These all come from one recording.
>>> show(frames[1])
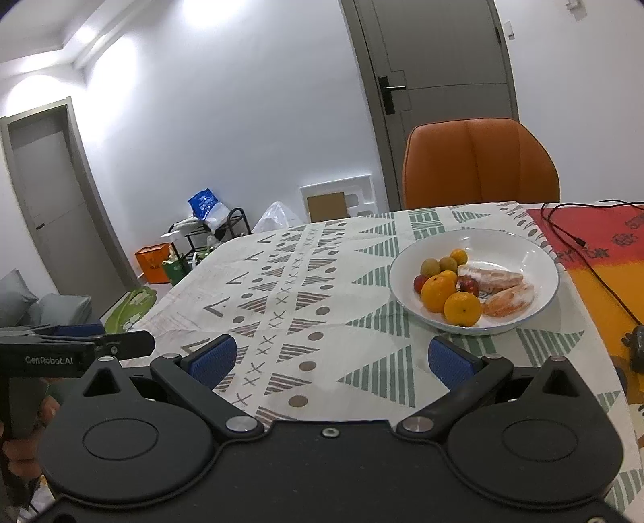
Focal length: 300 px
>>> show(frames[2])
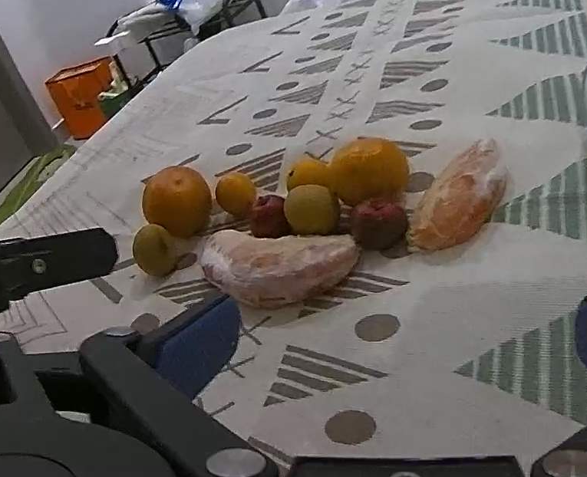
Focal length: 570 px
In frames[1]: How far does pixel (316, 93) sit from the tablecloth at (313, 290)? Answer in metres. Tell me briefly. Around 1.55m, point to point.
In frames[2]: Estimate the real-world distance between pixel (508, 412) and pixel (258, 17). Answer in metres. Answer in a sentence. I get 1.98m.
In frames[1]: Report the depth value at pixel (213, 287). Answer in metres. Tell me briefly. Around 0.52m.
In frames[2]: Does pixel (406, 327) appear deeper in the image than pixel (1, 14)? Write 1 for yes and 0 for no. 0
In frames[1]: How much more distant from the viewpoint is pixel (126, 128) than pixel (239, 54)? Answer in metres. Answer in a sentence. Pixel (126, 128) is 0.37m farther back.
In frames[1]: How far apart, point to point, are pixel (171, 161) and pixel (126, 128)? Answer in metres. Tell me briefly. Looks like 0.60m.
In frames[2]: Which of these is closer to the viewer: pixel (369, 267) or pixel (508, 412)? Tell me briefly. Pixel (508, 412), it seems.
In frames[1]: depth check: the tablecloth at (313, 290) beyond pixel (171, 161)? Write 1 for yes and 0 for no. 0
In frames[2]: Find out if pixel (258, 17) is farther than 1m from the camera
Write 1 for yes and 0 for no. 1
